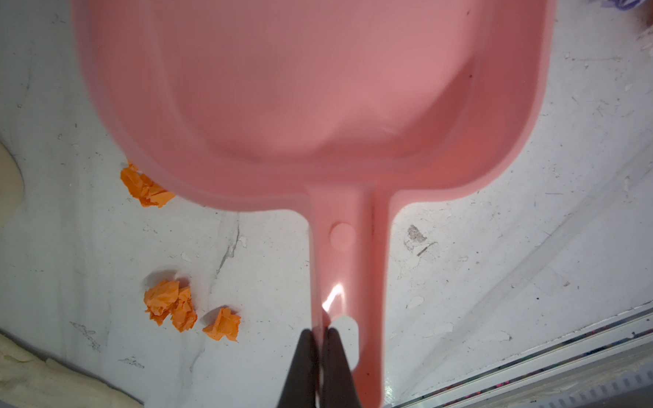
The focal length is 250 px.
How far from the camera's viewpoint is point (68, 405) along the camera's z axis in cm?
31.0

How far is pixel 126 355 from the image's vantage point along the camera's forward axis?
0.277 meters

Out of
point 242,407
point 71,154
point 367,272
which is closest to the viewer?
point 367,272

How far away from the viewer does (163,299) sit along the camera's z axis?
207 millimetres

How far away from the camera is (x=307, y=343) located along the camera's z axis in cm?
8.5

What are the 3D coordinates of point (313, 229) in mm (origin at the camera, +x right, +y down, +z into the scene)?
(-4, 8, 81)

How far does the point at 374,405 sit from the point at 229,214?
0.497 feet

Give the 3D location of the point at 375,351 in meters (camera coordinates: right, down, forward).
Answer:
(0.018, 0.051, 0.093)

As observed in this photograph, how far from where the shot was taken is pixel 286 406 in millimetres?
63

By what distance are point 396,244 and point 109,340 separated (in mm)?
320

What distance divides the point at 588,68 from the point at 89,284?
414 millimetres

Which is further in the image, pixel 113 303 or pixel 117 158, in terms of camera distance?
pixel 113 303

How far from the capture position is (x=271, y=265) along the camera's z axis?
216 mm

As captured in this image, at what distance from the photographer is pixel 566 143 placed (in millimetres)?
169

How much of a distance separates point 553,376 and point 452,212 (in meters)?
0.251

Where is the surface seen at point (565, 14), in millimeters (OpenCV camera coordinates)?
(130, -96, 139)

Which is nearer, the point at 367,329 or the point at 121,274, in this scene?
the point at 367,329

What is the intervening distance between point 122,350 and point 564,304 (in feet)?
1.484

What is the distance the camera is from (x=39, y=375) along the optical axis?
0.893ft

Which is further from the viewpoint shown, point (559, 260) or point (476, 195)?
point (559, 260)

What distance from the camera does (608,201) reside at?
18.7 cm

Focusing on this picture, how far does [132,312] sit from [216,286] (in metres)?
0.100

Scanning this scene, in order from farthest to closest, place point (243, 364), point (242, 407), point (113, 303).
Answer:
point (242, 407), point (243, 364), point (113, 303)
